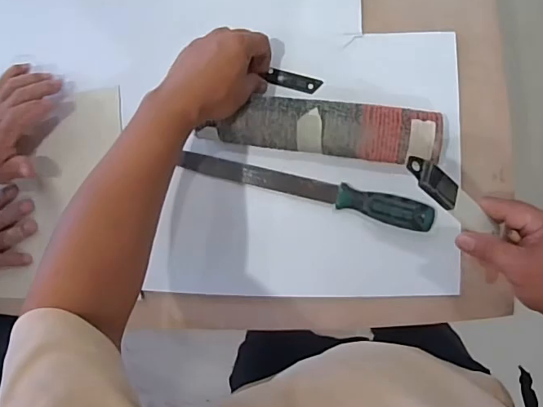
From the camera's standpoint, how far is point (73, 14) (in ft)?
1.85

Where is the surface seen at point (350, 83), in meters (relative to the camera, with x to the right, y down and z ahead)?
(0.084, -0.128, 0.522)

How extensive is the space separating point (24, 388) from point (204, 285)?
0.31 metres

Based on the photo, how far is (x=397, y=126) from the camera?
474 millimetres

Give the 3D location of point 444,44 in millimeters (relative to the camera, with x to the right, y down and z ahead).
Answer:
(182, -168, 494)

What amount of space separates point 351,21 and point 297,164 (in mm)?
166

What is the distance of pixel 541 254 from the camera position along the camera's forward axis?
1.219ft

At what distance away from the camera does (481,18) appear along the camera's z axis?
48.3cm

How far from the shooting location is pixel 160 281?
0.58 m

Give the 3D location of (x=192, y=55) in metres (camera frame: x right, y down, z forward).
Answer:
(-0.076, -0.138, 0.455)

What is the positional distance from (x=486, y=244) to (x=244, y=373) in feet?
1.66

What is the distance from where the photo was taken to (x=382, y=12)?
0.51 m

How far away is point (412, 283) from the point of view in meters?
0.52

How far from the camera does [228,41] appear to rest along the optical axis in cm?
45.2

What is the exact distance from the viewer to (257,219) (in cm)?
54.6
